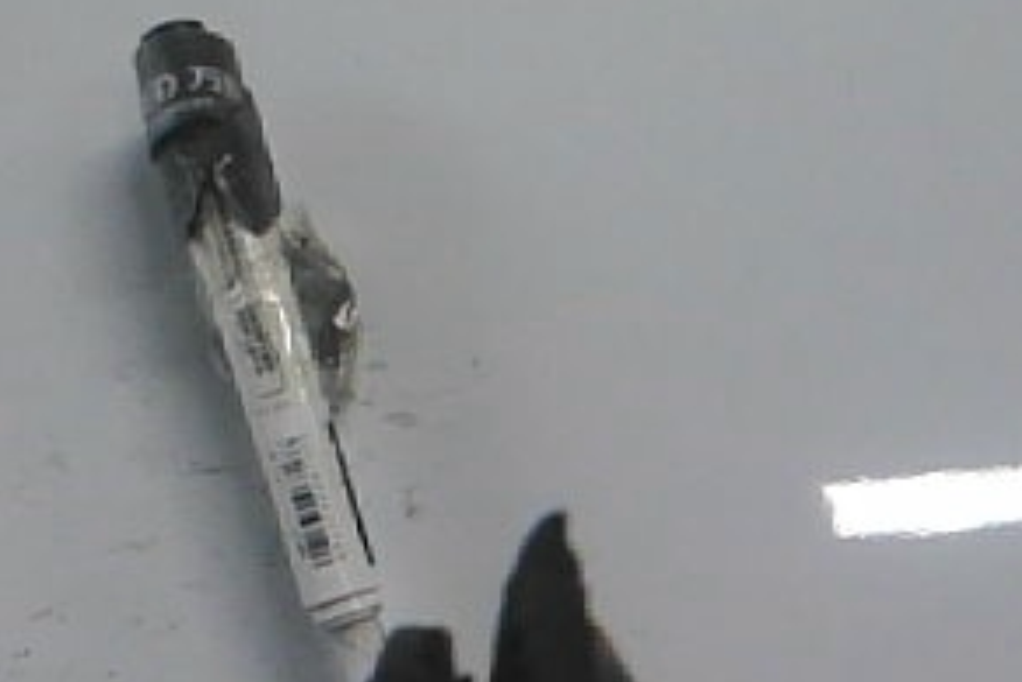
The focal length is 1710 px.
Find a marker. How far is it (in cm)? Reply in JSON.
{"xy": [201, 117], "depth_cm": 32.2}
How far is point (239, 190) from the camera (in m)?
0.325
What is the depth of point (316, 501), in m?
0.317
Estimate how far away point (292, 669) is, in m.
0.330
